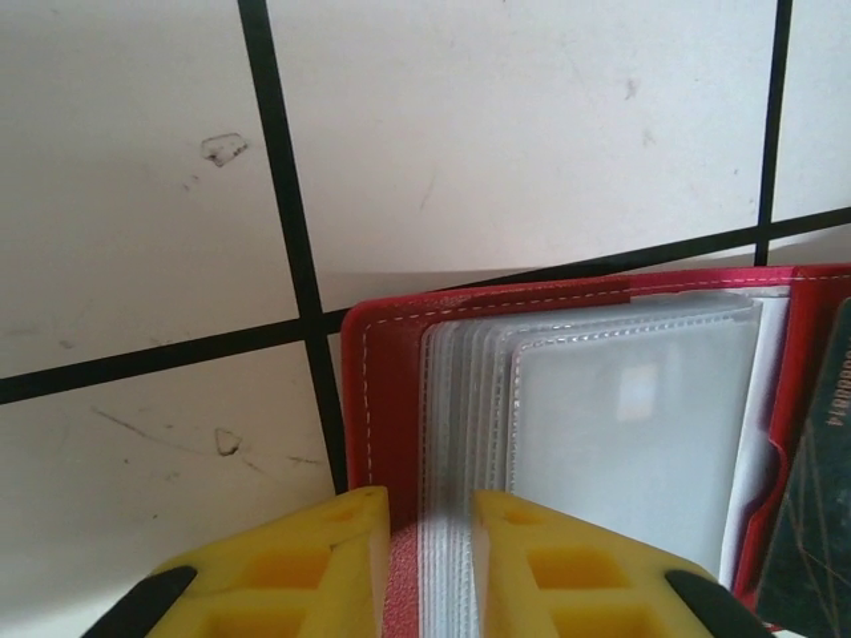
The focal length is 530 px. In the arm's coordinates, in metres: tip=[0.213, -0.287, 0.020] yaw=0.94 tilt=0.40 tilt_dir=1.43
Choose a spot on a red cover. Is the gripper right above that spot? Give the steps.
Red cover: pixel (382, 331)
Spot straight below the gripper: (425, 503)
Error right in the picture ≈ -0.007 m
Error up in the picture ≈ 0.033 m
Picture right, in the arm's axes = (cos(yaw), sin(yaw)) = (cos(0.94), sin(0.94)) = (0.590, 0.808)
Picture up, in the arm's axes = (-sin(yaw), cos(yaw)) = (-0.808, 0.590)
Move = error right × picture right + error up × picture up = -0.007 × (0.590, 0.808) + 0.033 × (-0.808, 0.590) = (-0.031, 0.014) m
New position = tip + move = (0.213, -0.287) + (-0.031, 0.014) = (0.182, -0.273) m
Distance to move = √((-0.031)² + 0.014²) = 0.034 m
Lined up (within 0.02 m)? 0.034 ≥ 0.02, so no
